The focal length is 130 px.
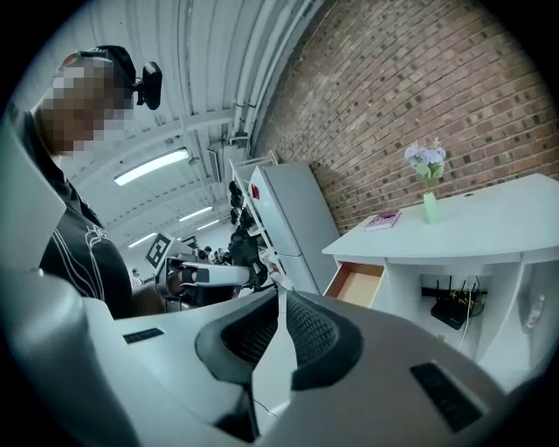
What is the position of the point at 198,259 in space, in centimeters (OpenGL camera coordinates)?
(-16.4, -7.1, -23.5)

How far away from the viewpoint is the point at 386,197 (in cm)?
88.8

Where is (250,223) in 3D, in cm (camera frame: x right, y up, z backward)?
(-44.9, 0.6, -191.2)

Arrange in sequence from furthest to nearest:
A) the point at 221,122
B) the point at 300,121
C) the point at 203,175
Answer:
the point at 203,175 > the point at 221,122 > the point at 300,121

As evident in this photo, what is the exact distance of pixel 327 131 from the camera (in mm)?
1089

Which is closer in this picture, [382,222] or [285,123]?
[382,222]

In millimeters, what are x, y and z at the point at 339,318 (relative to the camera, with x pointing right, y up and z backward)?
(34, -54, -63)

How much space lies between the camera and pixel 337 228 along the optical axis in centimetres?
150.0

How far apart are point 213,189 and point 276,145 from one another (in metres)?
2.808

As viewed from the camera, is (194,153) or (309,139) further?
(194,153)

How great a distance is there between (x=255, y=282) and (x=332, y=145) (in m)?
1.994

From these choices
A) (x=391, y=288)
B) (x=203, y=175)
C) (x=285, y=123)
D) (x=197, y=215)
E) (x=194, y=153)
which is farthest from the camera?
(x=197, y=215)

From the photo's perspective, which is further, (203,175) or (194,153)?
(203,175)

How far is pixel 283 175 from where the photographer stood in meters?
1.243

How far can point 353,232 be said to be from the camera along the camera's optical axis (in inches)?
34.65

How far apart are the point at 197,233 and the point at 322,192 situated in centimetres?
433.3

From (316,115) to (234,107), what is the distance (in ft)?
5.234

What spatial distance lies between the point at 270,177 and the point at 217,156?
192.9 centimetres

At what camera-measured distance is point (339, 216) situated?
1.408 meters

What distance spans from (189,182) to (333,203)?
3.576 metres

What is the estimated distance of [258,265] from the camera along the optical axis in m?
1.996

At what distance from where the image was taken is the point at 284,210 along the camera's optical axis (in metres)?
1.185

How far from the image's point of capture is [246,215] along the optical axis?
72.63 inches
